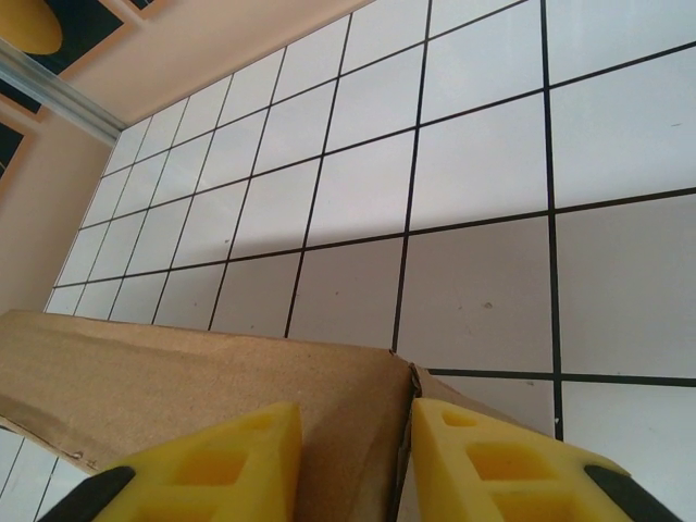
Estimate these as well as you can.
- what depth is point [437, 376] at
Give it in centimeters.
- 26.3cm.
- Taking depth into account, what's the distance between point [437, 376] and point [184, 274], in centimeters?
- 31.4cm.
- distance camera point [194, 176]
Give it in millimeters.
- 540mm.
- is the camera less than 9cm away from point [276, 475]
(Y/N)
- Y.
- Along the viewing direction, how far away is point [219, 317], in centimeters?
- 40.4cm.
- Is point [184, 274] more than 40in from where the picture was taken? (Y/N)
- N.
